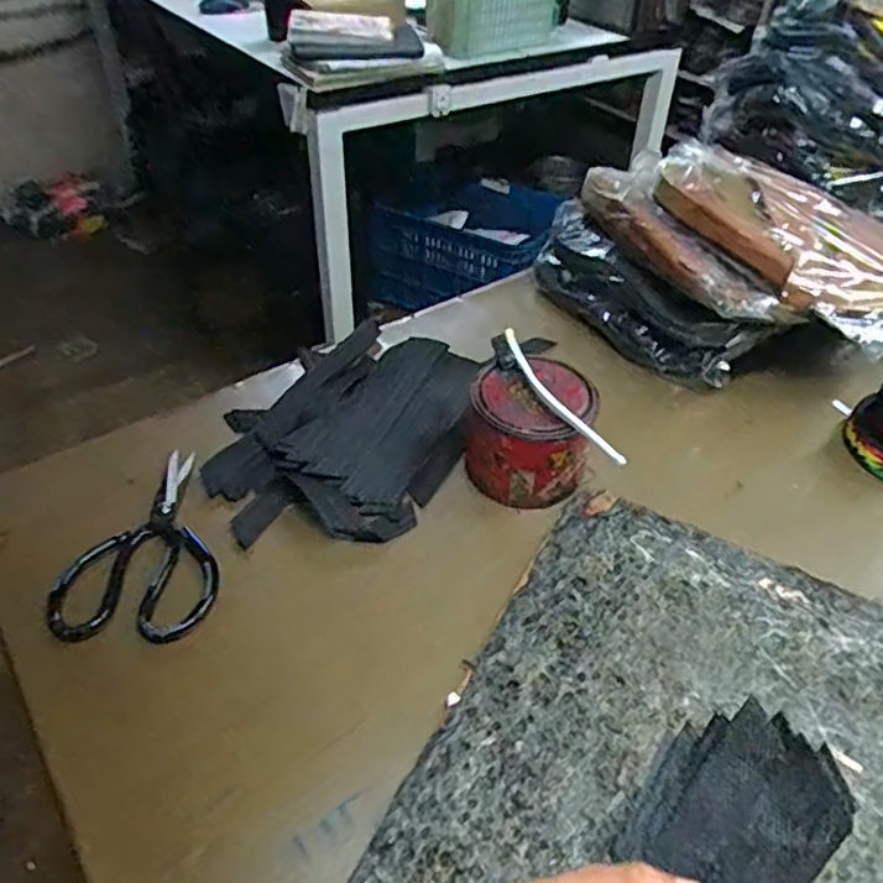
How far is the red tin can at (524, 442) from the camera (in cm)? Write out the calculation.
Edge pixels: (532, 355), (532, 509)
Real size ~ 13.2 cm
Apparent size = 509 - 355 = 154 px
Focal length ~ 710 px
Depth = focal length * real size / apparent size = 710 * 13.2 / 154 = 60.9 cm
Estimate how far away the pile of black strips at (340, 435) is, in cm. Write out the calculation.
Edge pixels: (208, 459), (459, 459)
Real size ~ 23.3 cm
Apparent size = 459 - 208 = 251 px
Depth = focal length * real size / apparent size = 710 * 23.3 / 251 = 65.9 cm
